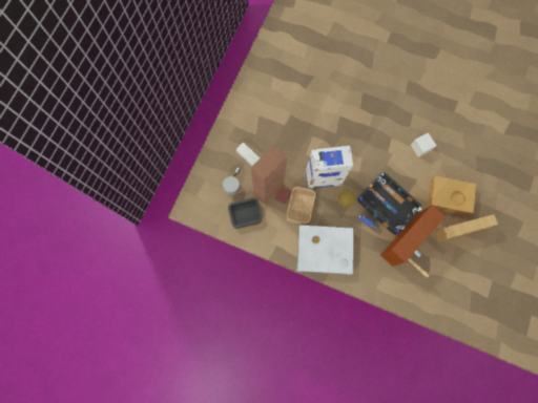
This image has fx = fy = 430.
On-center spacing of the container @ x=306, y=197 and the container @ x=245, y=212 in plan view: 131 millimetres
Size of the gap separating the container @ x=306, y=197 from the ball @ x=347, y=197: 54 millimetres
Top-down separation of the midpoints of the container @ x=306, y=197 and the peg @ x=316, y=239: 89 millimetres
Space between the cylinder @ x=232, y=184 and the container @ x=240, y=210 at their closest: 24 millimetres
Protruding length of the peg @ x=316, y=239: 6 millimetres
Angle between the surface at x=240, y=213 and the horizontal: 0 degrees
